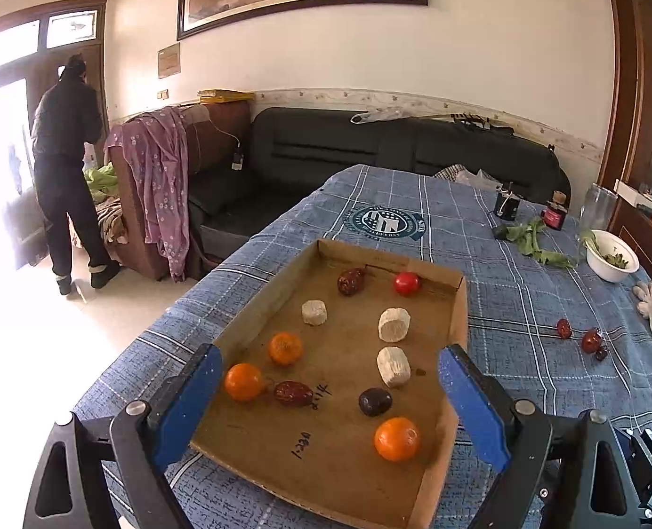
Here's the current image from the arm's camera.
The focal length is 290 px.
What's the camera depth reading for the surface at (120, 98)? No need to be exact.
Roughly 213 centimetres.
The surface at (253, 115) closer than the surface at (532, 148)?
No.
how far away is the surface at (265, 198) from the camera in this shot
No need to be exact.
Its depth is about 153 centimetres.
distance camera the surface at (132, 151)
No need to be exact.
Somewhere near 105 centimetres.
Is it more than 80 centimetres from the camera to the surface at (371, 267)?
No.
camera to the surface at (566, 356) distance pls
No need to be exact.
26 centimetres, roughly.
